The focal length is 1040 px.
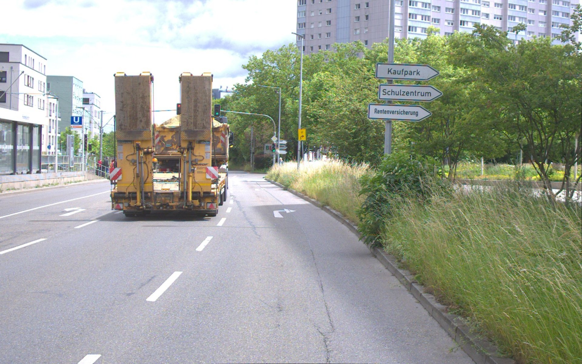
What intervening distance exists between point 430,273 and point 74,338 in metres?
4.31

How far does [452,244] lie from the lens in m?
11.2

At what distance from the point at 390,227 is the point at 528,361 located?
891 cm

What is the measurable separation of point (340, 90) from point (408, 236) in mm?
42137

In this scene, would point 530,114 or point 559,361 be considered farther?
point 530,114

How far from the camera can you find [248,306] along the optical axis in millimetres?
10978

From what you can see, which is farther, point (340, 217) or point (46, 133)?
point (46, 133)

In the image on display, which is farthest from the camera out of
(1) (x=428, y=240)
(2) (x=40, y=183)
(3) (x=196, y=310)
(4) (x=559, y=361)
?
(2) (x=40, y=183)

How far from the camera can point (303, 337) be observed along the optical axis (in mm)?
9214

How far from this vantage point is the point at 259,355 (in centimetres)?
828

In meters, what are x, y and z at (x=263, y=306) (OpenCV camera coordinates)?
(-0.27, 1.34, 11.00)

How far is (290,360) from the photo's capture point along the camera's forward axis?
814 centimetres

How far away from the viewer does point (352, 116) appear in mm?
58155

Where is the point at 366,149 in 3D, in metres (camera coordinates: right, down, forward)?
(4.26, -1.56, 56.94)

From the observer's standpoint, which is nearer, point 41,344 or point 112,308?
point 41,344

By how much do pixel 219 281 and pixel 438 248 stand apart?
3211 millimetres

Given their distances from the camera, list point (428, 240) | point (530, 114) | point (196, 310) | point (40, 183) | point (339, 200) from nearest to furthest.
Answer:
point (196, 310), point (428, 240), point (530, 114), point (339, 200), point (40, 183)

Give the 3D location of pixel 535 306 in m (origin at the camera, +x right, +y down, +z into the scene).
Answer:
(1.62, 0.83, 6.81)

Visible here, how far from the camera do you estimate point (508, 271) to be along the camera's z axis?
25.8 feet

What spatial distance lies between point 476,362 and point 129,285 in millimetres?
5763

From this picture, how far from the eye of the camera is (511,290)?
7625 millimetres

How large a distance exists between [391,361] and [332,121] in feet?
193

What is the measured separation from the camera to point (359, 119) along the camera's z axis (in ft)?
191
